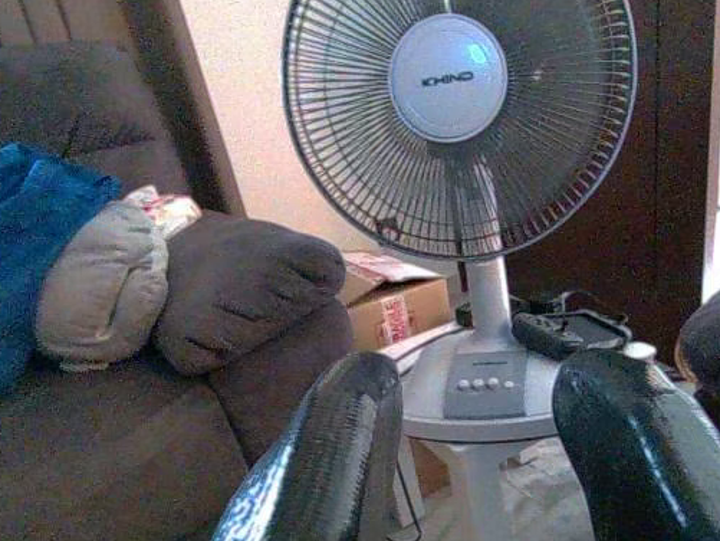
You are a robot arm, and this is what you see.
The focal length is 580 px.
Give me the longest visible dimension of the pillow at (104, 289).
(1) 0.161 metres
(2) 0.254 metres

2

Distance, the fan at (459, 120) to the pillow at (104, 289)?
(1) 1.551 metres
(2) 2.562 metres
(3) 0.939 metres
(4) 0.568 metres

4

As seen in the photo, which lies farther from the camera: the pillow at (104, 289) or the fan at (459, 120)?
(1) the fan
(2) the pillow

2

